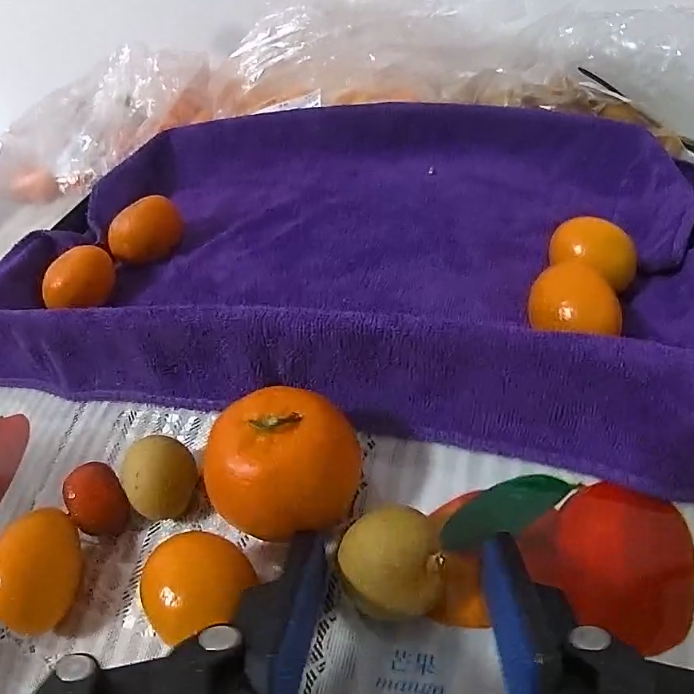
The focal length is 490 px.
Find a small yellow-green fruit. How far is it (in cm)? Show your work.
Position in the image: (391, 572)
Edge pixels: (338, 569), (442, 558)
Apparent size = sqrt((442 - 338)^2 + (569 - 558)^2) = 105 px
Physical size: about 2.4 cm
Distance = focal length * physical size / apparent size = 490 * 2.4 / 105 = 11.2 cm
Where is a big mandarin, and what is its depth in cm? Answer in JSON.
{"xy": [283, 464], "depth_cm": 11.2}
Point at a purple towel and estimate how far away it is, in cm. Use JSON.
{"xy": [395, 261], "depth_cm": 20.4}
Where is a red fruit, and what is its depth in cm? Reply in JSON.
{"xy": [96, 498], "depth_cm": 12.8}
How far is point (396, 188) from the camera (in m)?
0.247
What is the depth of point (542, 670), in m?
0.071
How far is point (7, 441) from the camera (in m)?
0.167
